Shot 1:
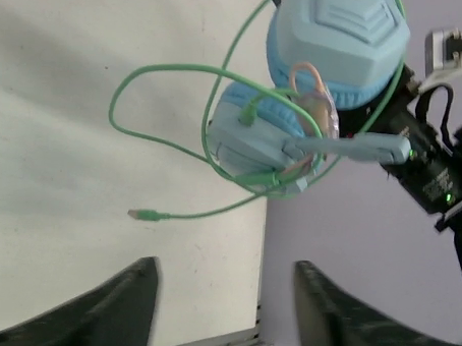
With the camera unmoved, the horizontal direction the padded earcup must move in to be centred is left.
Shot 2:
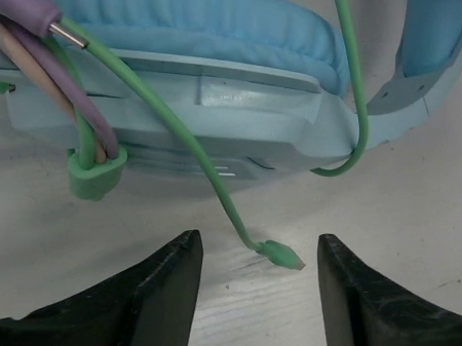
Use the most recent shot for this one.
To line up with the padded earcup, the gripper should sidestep left.
